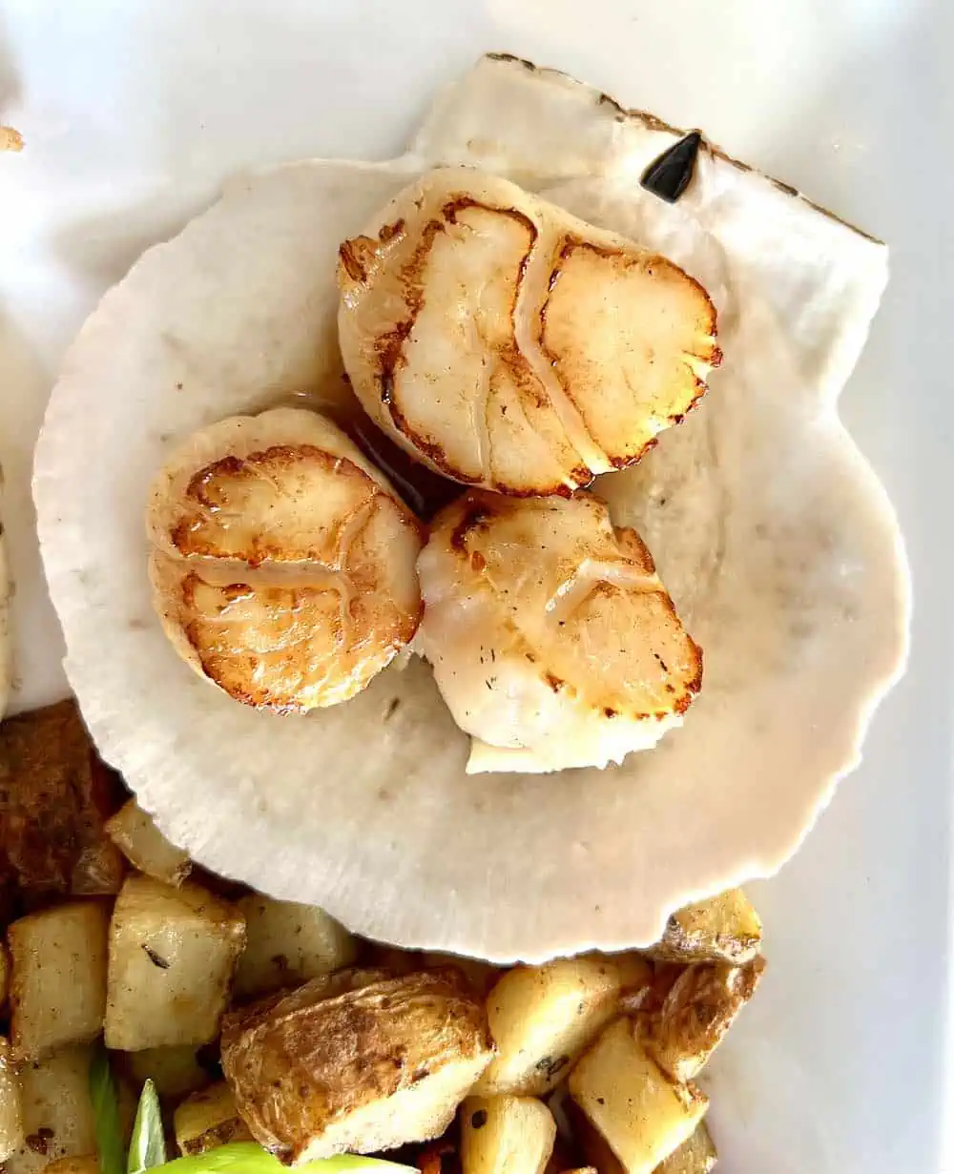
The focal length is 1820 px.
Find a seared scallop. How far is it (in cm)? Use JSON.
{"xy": [518, 337], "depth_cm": 23.5}
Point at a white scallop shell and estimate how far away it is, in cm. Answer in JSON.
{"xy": [698, 509], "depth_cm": 26.1}
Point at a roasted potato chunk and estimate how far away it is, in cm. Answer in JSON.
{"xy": [356, 1063], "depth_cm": 26.3}
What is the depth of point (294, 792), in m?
0.262
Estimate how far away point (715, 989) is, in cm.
27.7
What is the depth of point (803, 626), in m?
0.257
